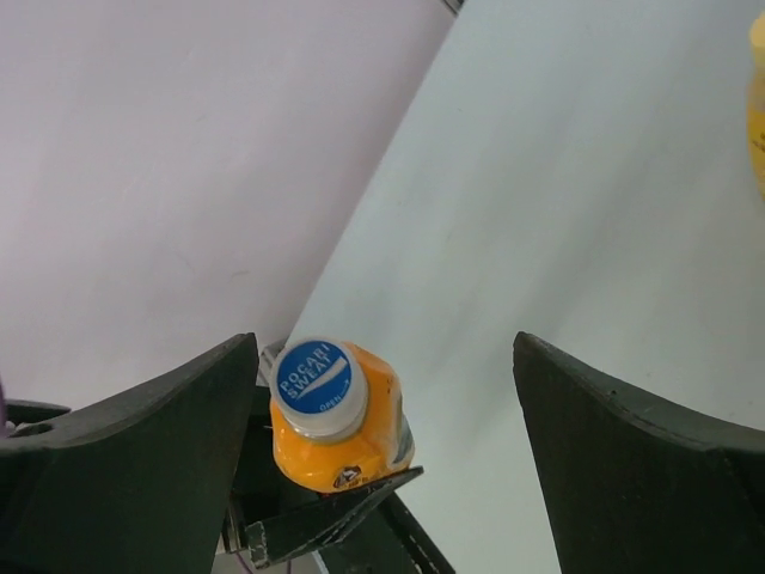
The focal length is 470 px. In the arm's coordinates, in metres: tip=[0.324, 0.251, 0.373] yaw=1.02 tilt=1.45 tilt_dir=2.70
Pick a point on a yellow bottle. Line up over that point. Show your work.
Yellow bottle: at (341, 427)
Spot straight below the gripper: (698, 467)
Gap right in the image ≈ -0.032 m
Gap up in the image ≈ -0.019 m (measured parallel to the ground, though from here the point appears above the landing spot)
Image right, in the arm's axes = (cos(yaw), sin(yaw)) = (cos(1.02), sin(1.02)) = (0.523, 0.852)
Image up, in the arm's axes = (-sin(yaw), cos(yaw)) = (-0.852, 0.523)
Move = gap right × image right + gap up × image up = -0.032 × (0.523, 0.852) + (-0.019) × (-0.852, 0.523) = (-0.001, -0.037) m
Target = tip + move = (0.324, 0.251) + (-0.001, -0.037) = (0.323, 0.214) m
Distance to move = √((-0.001)² + (-0.037)²) = 0.037 m
Lined up to begin with (within 0.02 m)? 0.037 ≥ 0.02, so no
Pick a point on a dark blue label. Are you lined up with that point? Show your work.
Dark blue label: at (314, 370)
Spot straight below the gripper: (698, 467)
Gap right in the image ≈ -0.027 m
Gap up in the image ≈ -0.004 m
Image right, in the arm's axes = (cos(yaw), sin(yaw)) = (cos(1.02), sin(1.02)) = (0.523, 0.852)
Image up, in the arm's axes = (-sin(yaw), cos(yaw)) = (-0.852, 0.523)
Move = gap right × image right + gap up × image up = -0.027 × (0.523, 0.852) + (-0.004) × (-0.852, 0.523) = (-0.011, -0.025) m
Target = tip + move = (0.324, 0.251) + (-0.011, -0.025) = (0.313, 0.226) m
Distance to move = √((-0.011)² + (-0.025)²) = 0.027 m
Lined up (within 0.02 m)? 0.027 ≥ 0.02, so no
